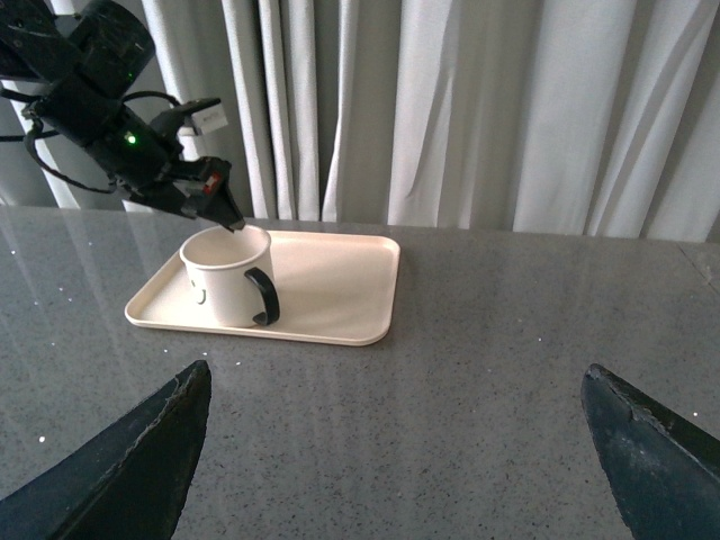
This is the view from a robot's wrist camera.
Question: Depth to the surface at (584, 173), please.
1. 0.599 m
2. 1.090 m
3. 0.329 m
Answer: 1. 0.599 m

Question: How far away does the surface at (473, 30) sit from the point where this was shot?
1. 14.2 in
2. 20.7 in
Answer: 2. 20.7 in

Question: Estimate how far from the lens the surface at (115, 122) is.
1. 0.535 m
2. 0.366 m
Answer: 2. 0.366 m

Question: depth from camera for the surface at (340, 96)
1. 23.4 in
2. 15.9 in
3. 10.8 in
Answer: 1. 23.4 in

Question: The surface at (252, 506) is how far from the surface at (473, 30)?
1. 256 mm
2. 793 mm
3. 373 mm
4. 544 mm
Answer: 4. 544 mm

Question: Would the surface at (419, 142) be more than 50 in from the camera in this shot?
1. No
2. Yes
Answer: 1. No

